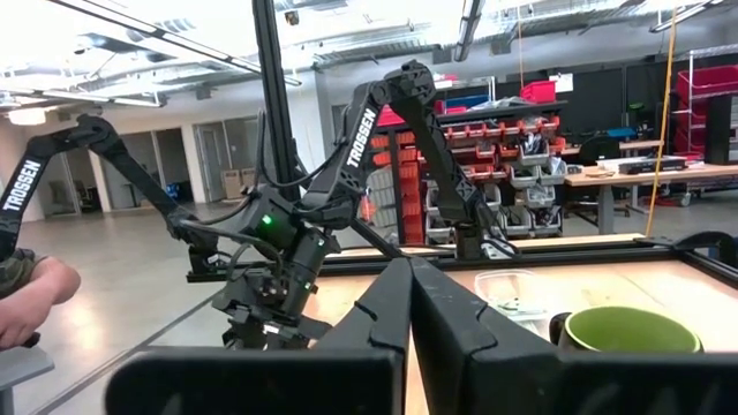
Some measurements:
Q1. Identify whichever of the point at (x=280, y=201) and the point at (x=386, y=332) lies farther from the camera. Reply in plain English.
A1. The point at (x=280, y=201), I'd say.

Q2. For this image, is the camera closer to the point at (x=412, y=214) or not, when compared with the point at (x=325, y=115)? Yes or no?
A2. Yes

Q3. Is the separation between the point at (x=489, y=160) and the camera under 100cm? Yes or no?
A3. No

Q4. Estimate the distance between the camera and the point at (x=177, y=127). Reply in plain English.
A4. It's 535cm away.

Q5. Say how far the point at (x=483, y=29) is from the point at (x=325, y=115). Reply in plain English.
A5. The distance is about 237cm.

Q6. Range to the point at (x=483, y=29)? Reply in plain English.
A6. Close to 467cm.

